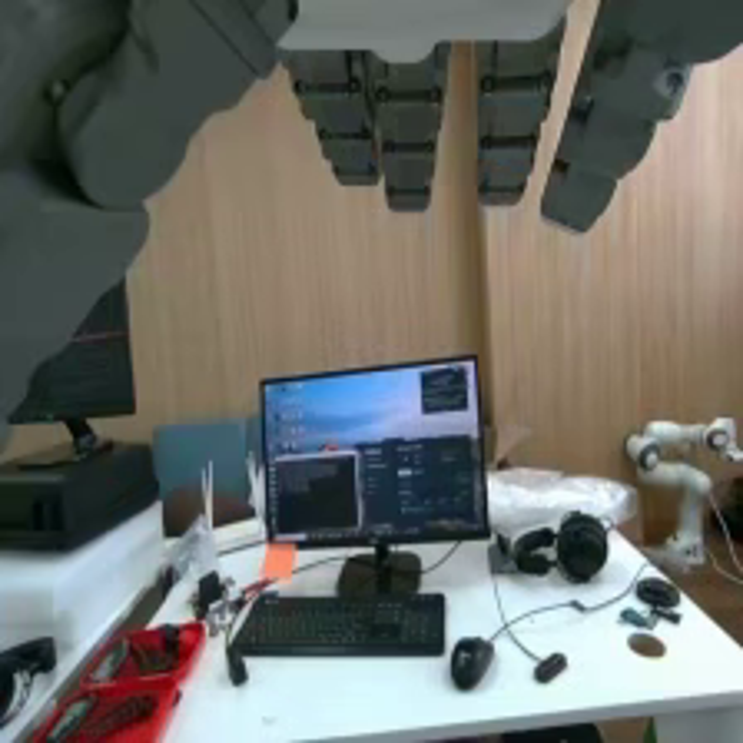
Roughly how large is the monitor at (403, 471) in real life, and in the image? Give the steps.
True size ≈ 52.0 cm
Edge pixels: (267, 483), (482, 465)
Apparent size = √((482 − 267)² + (483 − 465)²) = 216 px
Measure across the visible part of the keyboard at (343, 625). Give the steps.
True size ≈ 42.6 cm
Edge pixels: (243, 625), (442, 625)
Apparent size = 442 − 243 = 199 px
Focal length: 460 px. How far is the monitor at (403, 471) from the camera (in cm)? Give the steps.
Distance from the camera = focal length × true size ÷ apparent size = 460 × 52.0 ÷ 216 = 110.7 cm
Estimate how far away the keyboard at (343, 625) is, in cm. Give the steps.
Distance from the camera = focal length × true size ÷ apparent size = 460 × 42.6 ÷ 199 = 98.5 cm
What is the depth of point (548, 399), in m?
2.576
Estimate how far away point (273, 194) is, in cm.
274.4
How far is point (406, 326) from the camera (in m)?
2.775
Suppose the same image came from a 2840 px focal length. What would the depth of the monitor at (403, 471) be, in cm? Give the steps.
Distance from the camera = focal length × true size ÷ apparent size = 2840 × 52.0 ÷ 216 = 683.7 cm
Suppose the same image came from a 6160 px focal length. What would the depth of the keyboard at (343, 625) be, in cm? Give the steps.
Distance from the camera = focal length × true size ÷ apparent size = 6160 × 42.6 ÷ 199 = 1318.7 cm
